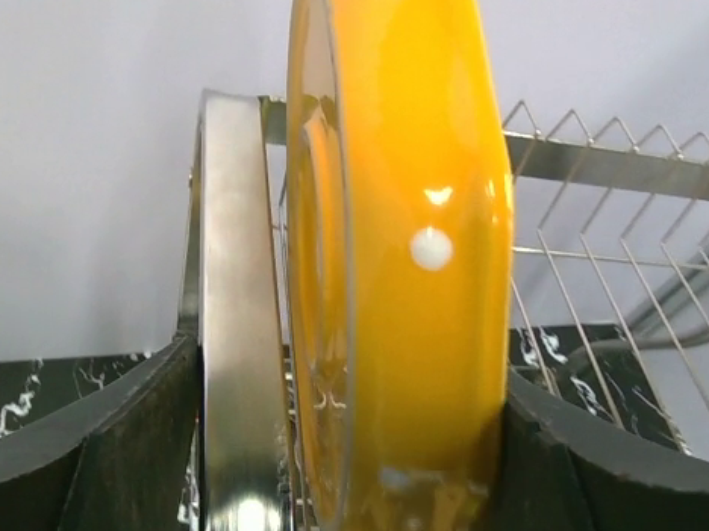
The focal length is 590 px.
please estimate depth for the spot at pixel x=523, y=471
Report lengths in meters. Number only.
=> 0.093
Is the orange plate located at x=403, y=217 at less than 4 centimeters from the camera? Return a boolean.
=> false
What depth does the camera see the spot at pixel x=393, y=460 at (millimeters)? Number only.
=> 104
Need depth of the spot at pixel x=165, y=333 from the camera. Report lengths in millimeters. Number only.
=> 568
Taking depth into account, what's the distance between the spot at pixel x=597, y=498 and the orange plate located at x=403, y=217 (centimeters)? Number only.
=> 5.0
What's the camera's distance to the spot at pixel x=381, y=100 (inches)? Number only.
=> 4.0
